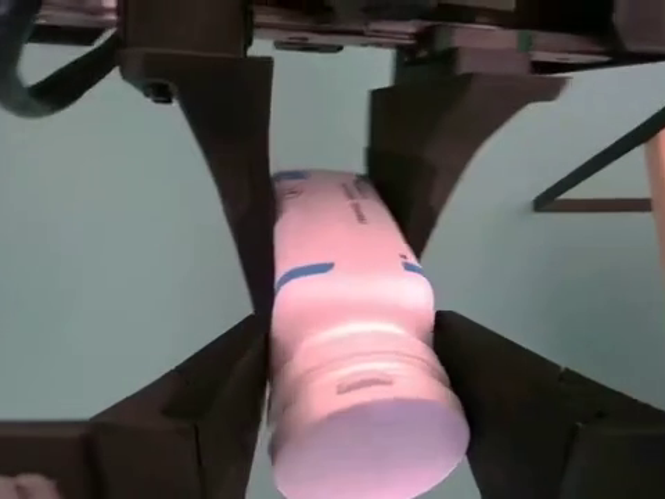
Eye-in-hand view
The estimated depth of the spot at pixel (85, 280) from the camera is 376 millimeters.
Of the spot at pixel (473, 356) and the spot at pixel (410, 236), the shallower in depth is the spot at pixel (473, 356).
Depth-wise, of the spot at pixel (229, 293) and the spot at pixel (608, 45), the nearer is the spot at pixel (608, 45).
The 3D distance between the spot at pixel (650, 244) and the spot at pixel (85, 280) comes to 471 millimeters.
From the viewpoint of this photo, the spot at pixel (650, 244) is 371 millimeters away.
From the look of it, the spot at pixel (462, 54) is 115 millimeters from the camera.
The actual distance between the spot at pixel (608, 45) and the spot at pixel (473, 356) is close to 89 millimeters.
